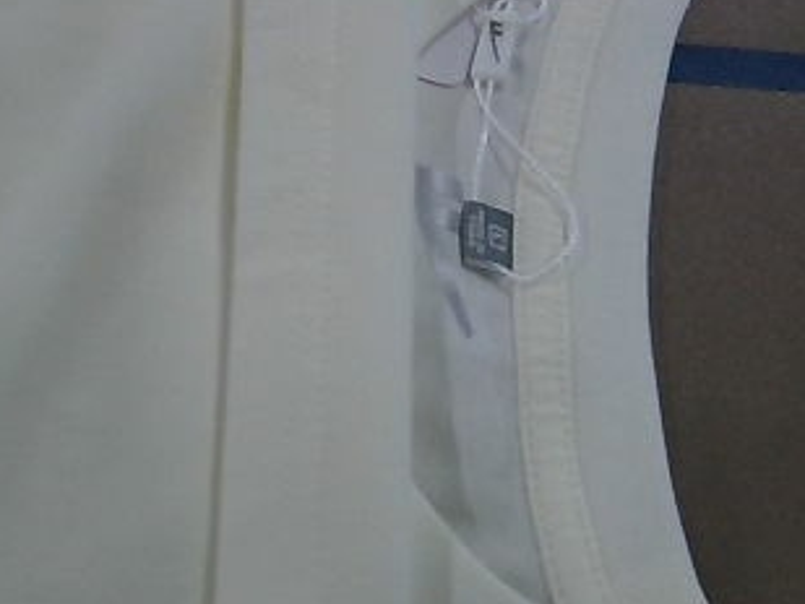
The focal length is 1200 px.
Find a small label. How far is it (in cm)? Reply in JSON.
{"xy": [485, 227], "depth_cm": 25.9}
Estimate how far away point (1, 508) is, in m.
0.235
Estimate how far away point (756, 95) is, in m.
0.269
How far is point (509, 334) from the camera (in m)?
0.250
